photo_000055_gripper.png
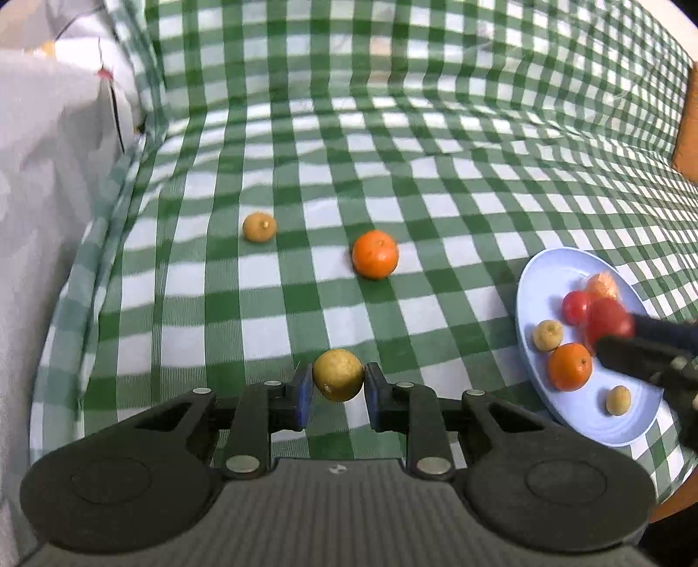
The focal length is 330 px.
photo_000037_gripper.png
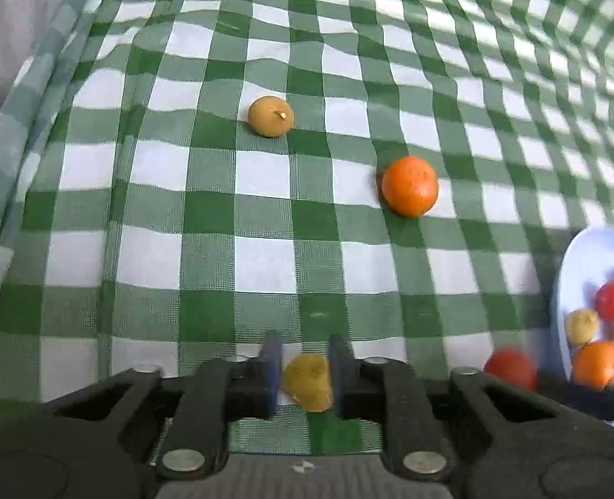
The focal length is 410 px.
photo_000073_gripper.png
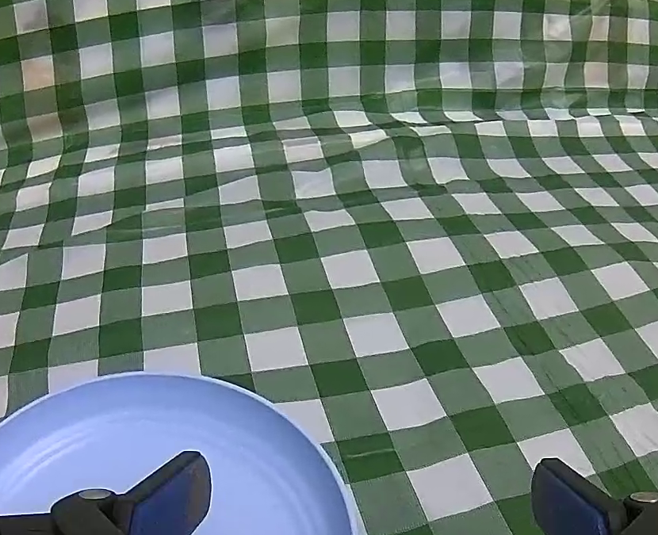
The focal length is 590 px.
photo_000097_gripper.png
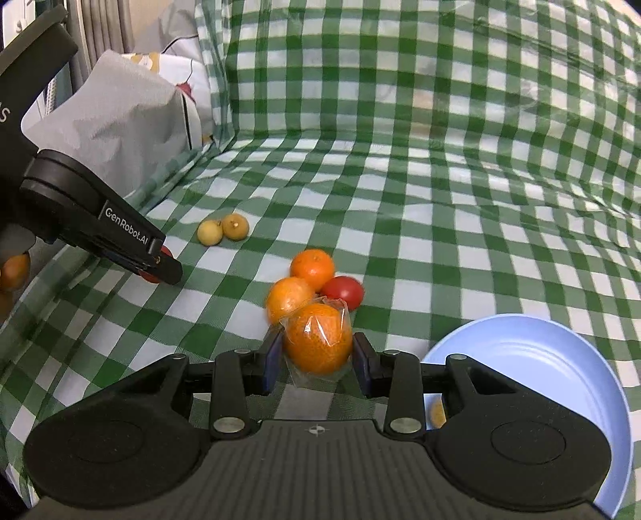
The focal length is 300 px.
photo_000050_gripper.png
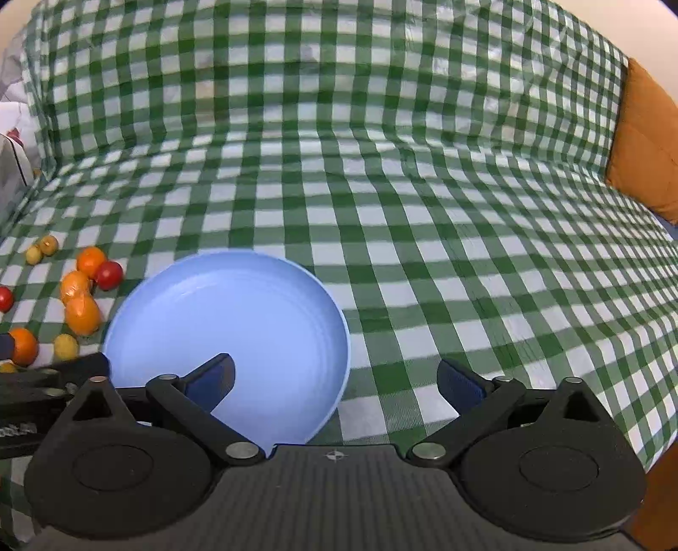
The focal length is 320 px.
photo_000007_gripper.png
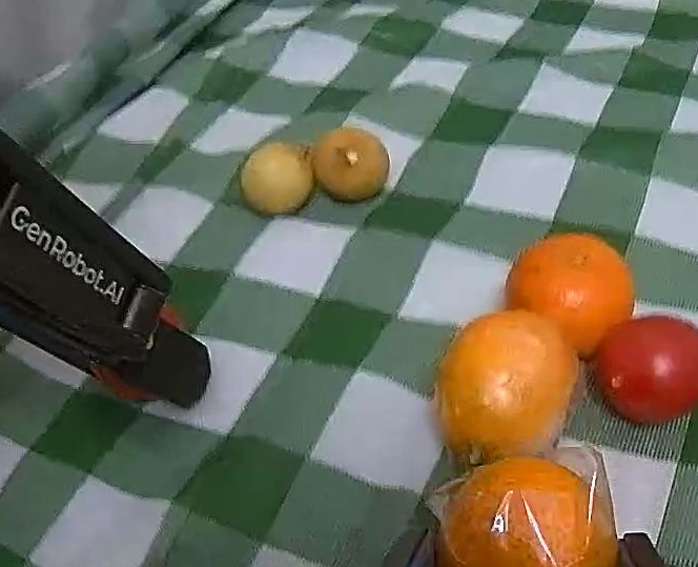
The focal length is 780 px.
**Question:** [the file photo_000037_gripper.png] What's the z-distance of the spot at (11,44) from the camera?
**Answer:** The spot at (11,44) has a depth from the camera of 176 millimeters.

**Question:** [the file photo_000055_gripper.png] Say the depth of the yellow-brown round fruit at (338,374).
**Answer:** From the lens, the yellow-brown round fruit at (338,374) is about 143 millimeters away.

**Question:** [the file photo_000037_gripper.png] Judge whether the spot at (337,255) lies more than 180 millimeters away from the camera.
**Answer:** yep

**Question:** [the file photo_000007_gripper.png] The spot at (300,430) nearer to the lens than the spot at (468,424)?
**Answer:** nope

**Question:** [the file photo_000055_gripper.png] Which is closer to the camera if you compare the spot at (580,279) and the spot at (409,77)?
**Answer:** When the spot at (580,279) and the spot at (409,77) are compared by distance to the camera, the closer is the spot at (580,279).

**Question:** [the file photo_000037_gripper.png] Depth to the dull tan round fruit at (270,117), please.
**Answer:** The camera depth at the dull tan round fruit at (270,117) is 238 millimeters.

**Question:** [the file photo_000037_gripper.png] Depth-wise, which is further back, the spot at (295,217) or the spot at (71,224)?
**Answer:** Given the spot at (295,217) and the spot at (71,224), the farther one from the lens is the spot at (295,217).

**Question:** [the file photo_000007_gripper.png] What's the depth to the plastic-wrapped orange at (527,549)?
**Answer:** The plastic-wrapped orange at (527,549) sits 119 millimeters from the camera.

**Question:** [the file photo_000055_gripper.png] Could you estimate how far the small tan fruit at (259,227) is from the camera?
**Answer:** In camera coordinates, the small tan fruit at (259,227) has a depth of 254 millimeters.

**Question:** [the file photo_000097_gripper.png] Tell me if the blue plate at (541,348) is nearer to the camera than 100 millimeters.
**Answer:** nope

